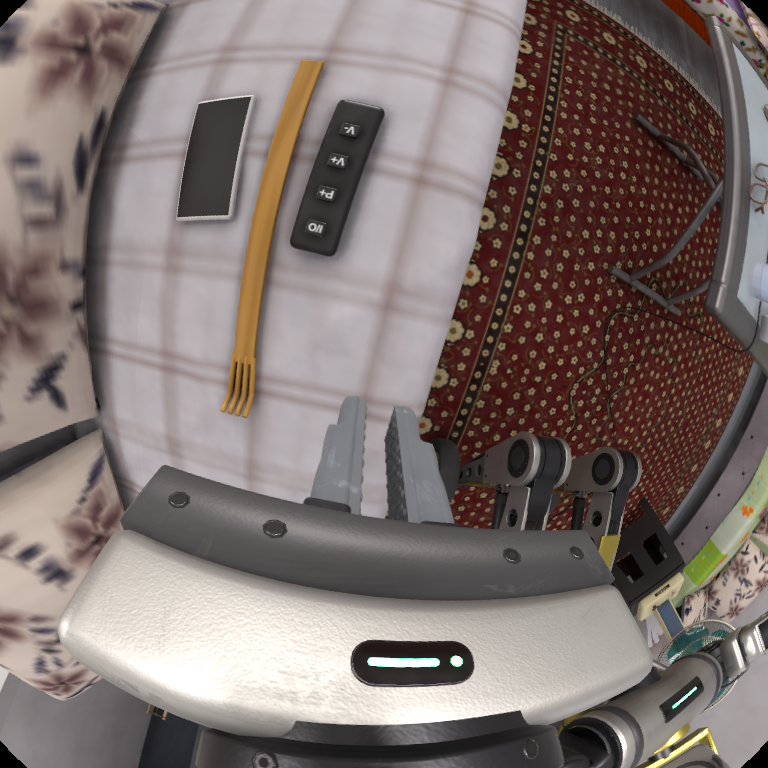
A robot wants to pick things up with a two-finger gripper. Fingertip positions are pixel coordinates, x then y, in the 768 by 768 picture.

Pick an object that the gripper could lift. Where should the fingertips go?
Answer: [[304, 169], [371, 184]]

